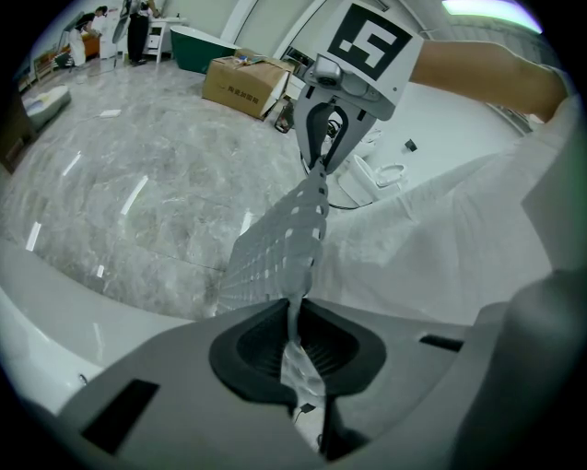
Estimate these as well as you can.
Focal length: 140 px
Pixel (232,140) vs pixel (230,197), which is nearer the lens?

pixel (230,197)

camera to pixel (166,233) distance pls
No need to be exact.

around 61 centimeters

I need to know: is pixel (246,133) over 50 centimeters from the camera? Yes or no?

yes

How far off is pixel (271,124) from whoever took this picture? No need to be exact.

around 147 centimeters

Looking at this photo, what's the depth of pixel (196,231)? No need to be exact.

around 71 centimeters

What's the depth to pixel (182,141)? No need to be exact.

around 80 centimeters

